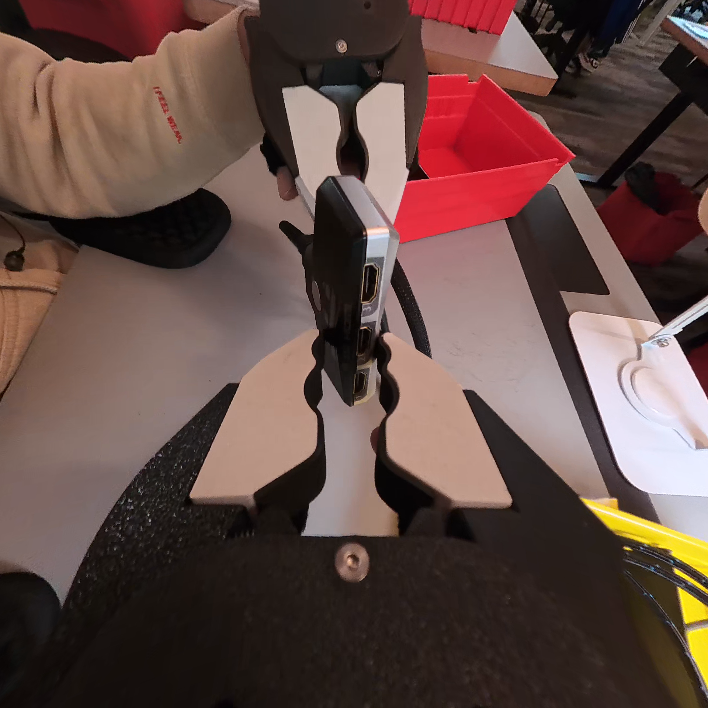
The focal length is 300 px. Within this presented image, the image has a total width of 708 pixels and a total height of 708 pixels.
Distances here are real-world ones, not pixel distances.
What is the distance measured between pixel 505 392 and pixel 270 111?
327 mm

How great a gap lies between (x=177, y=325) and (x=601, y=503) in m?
0.414

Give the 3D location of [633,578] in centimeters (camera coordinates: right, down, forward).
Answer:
(18.4, 14.7, 19.5)

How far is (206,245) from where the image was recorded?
341mm

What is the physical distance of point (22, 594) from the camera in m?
0.189

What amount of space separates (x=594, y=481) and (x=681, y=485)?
0.103 metres

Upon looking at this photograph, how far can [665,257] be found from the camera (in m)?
1.642

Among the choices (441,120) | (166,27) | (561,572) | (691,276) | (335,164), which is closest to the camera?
(561,572)

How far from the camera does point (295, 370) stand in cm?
10.0

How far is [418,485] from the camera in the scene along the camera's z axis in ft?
0.218

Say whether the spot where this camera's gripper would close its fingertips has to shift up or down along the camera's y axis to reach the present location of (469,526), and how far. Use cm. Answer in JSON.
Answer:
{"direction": "down", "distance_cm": 4.2}

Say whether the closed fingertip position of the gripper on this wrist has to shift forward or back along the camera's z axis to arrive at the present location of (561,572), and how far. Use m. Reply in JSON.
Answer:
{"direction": "back", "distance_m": 0.092}

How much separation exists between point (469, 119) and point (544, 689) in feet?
2.169

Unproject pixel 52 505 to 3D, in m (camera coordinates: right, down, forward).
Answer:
(-0.227, 0.114, 0.223)

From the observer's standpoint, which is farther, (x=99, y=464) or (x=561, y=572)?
(x=99, y=464)

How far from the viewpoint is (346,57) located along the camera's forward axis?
14.7 centimetres

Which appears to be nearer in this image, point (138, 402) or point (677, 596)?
point (677, 596)

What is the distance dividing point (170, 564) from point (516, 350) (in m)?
0.392

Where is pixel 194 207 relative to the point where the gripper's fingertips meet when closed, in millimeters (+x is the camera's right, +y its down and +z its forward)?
(-190, -167, 212)

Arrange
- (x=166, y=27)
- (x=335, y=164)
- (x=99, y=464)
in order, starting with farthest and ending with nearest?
(x=166, y=27), (x=99, y=464), (x=335, y=164)

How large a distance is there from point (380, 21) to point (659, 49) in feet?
21.315

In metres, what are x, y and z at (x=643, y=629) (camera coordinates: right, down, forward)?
(0.198, 0.188, 0.203)

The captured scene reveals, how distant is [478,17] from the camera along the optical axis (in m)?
0.665

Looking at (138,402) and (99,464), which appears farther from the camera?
(138,402)

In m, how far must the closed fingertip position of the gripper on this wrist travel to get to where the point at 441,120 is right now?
0.532

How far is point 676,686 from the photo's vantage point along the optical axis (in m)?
0.179

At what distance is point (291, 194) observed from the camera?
0.597ft
